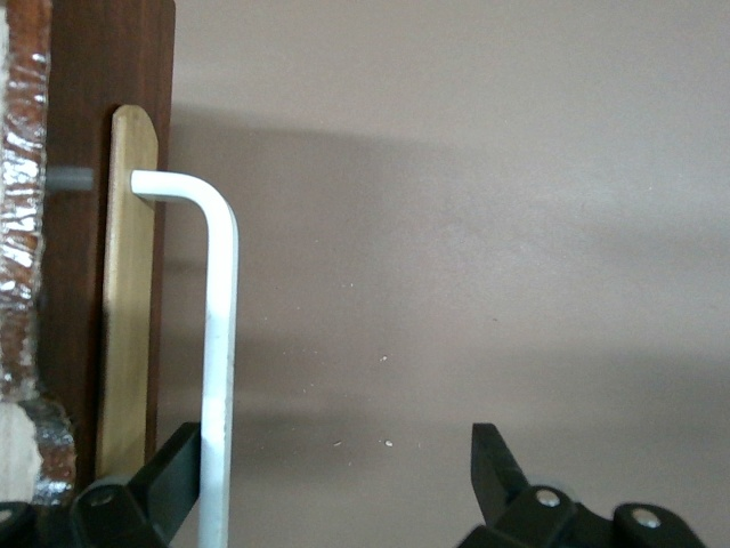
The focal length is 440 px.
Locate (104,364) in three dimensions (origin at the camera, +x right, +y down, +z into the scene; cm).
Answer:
(-8.0, 2.6, 13.3)

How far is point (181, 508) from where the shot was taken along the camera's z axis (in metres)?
0.128

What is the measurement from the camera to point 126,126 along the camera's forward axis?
137mm

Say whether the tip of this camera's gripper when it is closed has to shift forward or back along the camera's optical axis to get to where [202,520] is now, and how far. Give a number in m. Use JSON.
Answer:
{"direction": "back", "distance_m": 0.031}

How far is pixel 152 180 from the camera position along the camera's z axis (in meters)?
0.139

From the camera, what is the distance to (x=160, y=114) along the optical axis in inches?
6.57

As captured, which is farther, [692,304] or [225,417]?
[692,304]

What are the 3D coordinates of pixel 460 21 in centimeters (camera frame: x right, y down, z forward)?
(6.1, -17.1, 29.1)

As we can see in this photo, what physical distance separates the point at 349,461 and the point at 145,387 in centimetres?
16.7

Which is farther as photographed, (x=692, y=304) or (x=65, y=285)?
(x=692, y=304)

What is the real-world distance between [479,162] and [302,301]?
14.6 cm

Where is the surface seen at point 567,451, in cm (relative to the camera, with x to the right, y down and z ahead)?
(13.0, 11.3, 28.7)

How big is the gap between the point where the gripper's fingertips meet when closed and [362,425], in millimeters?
122

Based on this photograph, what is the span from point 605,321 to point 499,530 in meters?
0.242

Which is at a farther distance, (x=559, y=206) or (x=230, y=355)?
(x=559, y=206)

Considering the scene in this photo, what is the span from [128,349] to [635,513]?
0.147m

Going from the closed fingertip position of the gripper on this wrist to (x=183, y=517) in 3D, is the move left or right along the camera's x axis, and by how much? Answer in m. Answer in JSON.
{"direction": "left", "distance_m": 0.044}

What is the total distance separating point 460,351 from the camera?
0.938 ft

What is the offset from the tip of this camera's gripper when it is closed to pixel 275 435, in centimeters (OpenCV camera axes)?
(-4.9, 3.7, 11.6)

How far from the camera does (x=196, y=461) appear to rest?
13.9 cm

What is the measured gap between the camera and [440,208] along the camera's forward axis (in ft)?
0.944

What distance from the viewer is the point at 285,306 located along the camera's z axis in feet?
0.927

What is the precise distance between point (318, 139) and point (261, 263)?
0.088 metres

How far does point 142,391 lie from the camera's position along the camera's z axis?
0.482 feet

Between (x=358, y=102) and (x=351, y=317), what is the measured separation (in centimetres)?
14.0
